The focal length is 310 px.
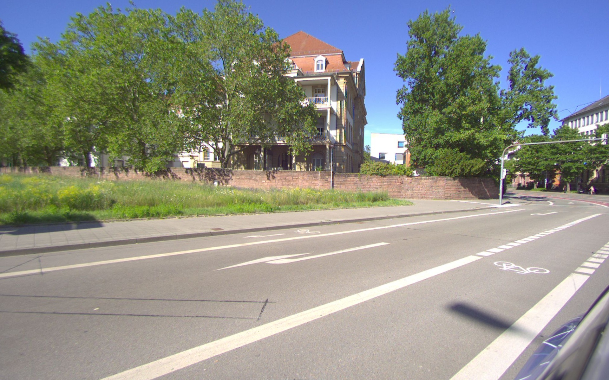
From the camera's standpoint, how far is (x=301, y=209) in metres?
15.4

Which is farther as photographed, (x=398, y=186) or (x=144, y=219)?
(x=398, y=186)

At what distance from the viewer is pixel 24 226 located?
8.78 metres

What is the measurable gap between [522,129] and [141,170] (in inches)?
1621

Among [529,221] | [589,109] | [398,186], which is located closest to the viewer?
[529,221]

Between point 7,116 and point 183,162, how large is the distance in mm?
35093

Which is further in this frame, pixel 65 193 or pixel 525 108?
pixel 525 108

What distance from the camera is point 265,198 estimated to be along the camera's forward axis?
53.8 ft

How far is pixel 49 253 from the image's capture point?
6604 millimetres

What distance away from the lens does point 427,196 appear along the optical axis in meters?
31.1

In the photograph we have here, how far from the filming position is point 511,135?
32667mm

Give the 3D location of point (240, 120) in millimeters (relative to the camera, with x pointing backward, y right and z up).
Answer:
(-28267, -5377, 5741)

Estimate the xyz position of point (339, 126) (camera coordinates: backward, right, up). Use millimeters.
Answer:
(-42133, 5284, 7665)

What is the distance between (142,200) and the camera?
12420mm

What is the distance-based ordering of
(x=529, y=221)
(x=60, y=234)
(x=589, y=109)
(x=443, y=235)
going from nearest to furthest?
(x=60, y=234)
(x=443, y=235)
(x=529, y=221)
(x=589, y=109)

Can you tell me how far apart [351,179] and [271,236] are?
2162 cm

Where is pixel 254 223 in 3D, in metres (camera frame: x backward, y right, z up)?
(-10.92, -1.60, -1.24)

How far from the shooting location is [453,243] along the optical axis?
837 cm

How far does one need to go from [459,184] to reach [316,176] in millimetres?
14974

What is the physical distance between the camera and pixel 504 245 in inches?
320

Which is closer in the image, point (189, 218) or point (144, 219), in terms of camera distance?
point (144, 219)

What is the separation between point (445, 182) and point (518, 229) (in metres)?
21.4

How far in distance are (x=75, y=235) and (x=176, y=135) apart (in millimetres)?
24954
